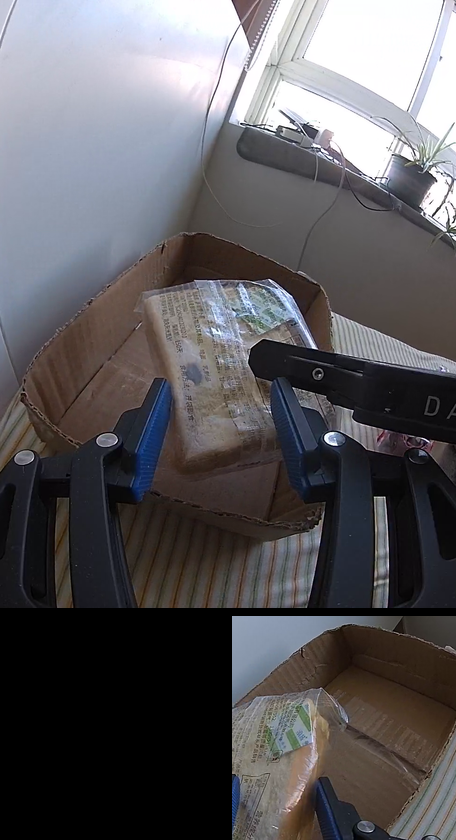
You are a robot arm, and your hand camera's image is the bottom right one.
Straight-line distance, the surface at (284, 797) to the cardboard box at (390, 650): 18.8 cm.
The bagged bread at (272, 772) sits 11.0 cm from the camera.
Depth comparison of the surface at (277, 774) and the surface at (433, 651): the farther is the surface at (433, 651).
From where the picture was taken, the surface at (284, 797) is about 10.3 cm away.
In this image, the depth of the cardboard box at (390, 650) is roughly 23.3 cm.
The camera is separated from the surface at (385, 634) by 22.1 cm.
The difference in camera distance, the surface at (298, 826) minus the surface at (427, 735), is -10.2 cm.
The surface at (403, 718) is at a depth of 22.6 cm.
